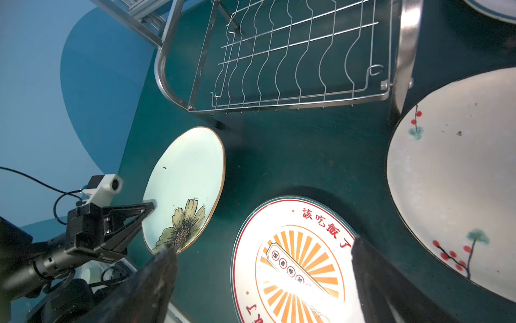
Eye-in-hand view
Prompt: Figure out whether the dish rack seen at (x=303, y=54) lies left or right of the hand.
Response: right

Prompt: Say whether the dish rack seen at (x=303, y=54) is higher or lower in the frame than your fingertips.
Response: higher

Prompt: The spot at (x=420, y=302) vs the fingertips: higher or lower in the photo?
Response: lower

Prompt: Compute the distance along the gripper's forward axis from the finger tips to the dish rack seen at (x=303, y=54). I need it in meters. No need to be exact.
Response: 0.29 m

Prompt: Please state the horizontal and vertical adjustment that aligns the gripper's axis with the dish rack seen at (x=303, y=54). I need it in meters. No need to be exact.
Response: right 0.08 m / up 0.09 m

